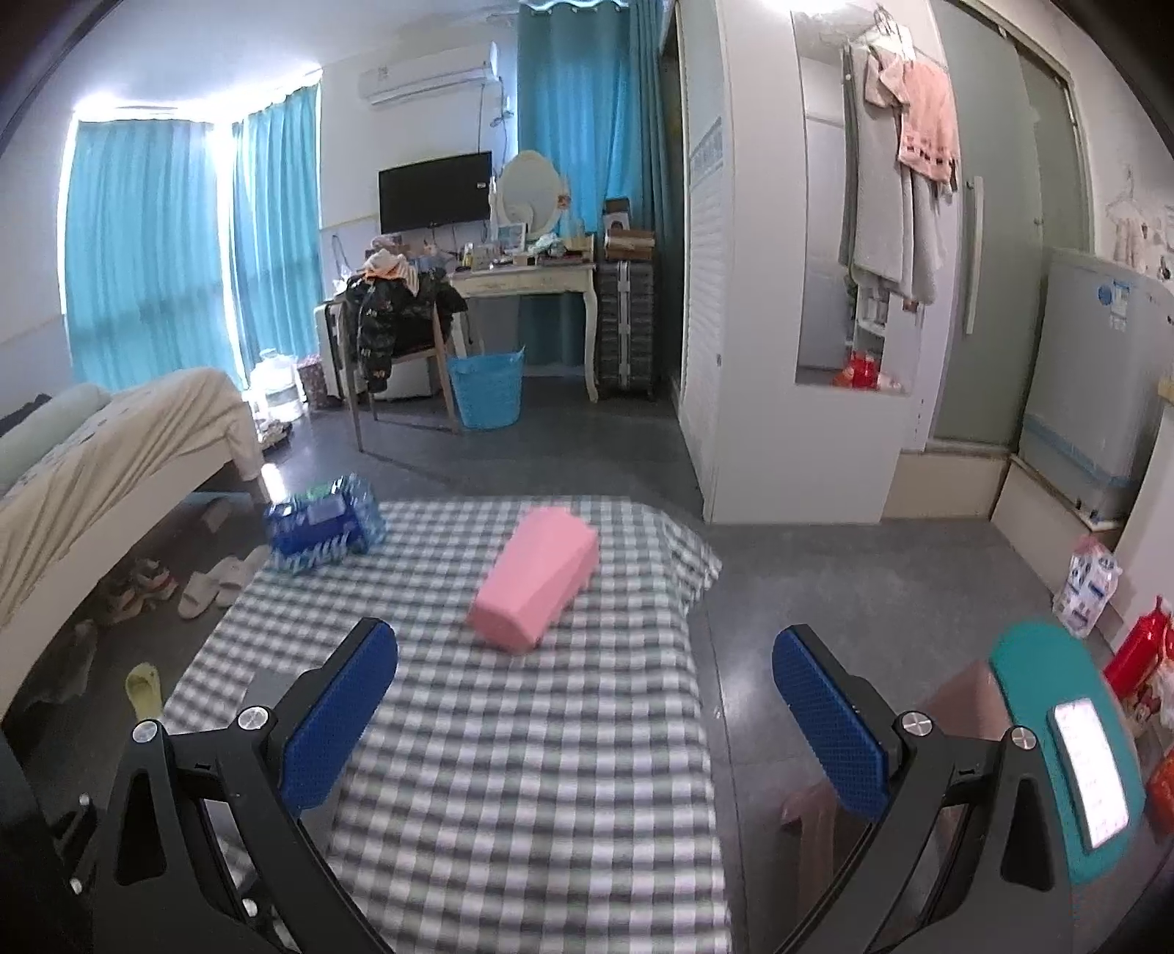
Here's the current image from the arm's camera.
(1) Which sideways nudge to the bottle pack is the risky one with the pink cup nearby, right or left from the camera's view?
Solution: right
(2) Were the pink cup and the bottle pack swapped, would the camera then see the bottle pack to the left or right of the pink cup?
Solution: right
